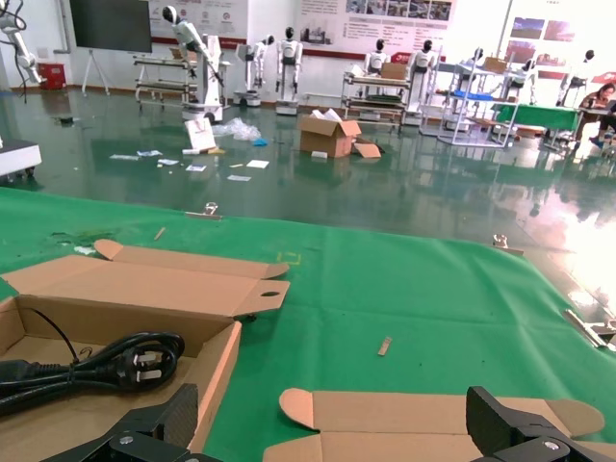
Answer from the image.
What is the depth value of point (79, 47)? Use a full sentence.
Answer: The distance between the lens and point (79, 47) is 5423mm.
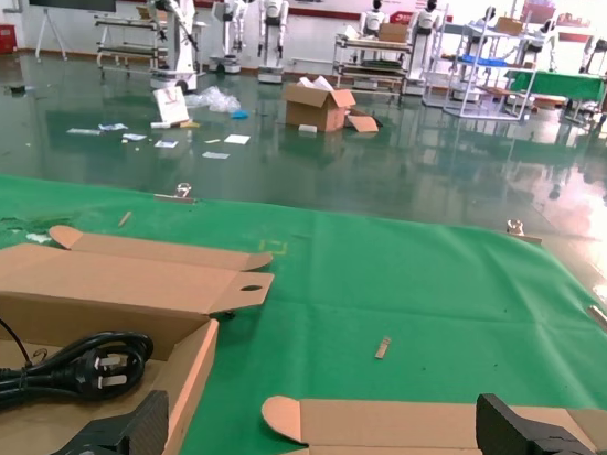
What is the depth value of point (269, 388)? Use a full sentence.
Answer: The distance between the lens and point (269, 388) is 389mm.
